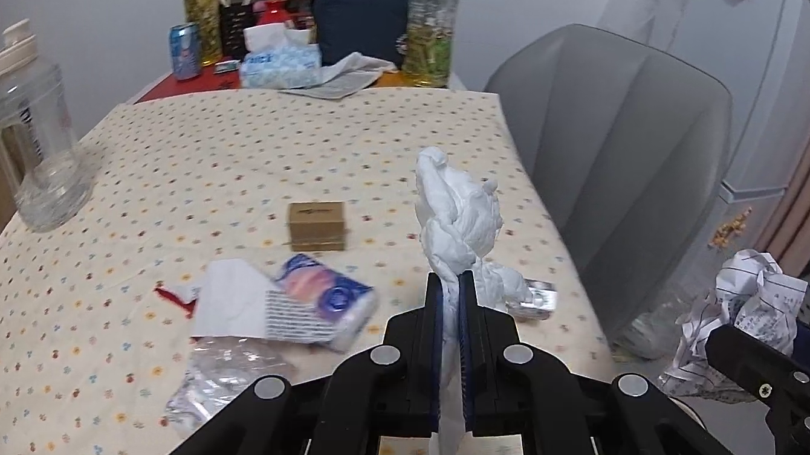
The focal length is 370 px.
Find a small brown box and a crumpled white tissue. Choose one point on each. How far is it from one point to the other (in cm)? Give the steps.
Small brown box: pixel (317, 226), depth ~ 27.5 cm
Crumpled white tissue: pixel (459, 220), depth ~ 13.0 cm
Offset in the image plane ~ 10.6 cm
Depth offset = 27.5 - 13.0 = 14.5 cm
Total distance = sqrt(offset in the image plane**2 + depth offset**2) = sqrt(10.6**2 + 14.5**2) = 18.0 cm
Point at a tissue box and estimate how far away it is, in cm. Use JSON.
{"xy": [281, 66], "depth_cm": 53.7}
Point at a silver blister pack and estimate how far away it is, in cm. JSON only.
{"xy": [538, 301], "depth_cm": 23.7}
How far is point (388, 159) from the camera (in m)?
0.418
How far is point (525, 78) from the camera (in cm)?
67.2
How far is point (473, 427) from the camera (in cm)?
6.7
